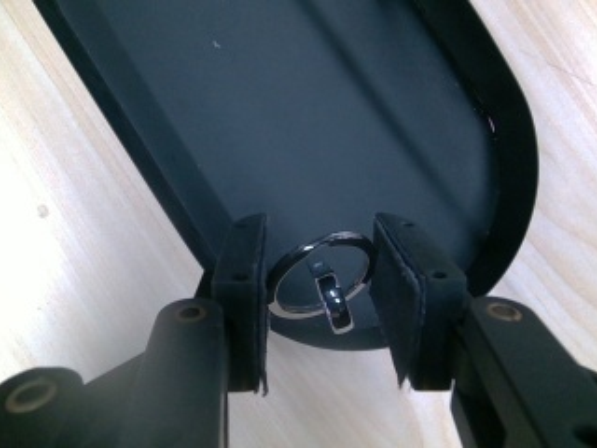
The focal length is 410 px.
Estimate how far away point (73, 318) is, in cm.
19.8
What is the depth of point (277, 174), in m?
0.198
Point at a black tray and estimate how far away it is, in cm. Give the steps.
Pixel: (319, 112)
Edge pixels: (125, 147), (534, 147)
Apparent span = 534 - 125 = 409 px
Real span: about 18.5 cm
Distance from the camera = focal length * real span / apparent span = 410 * 18.5 / 409 = 18.5 cm
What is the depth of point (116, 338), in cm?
19.8
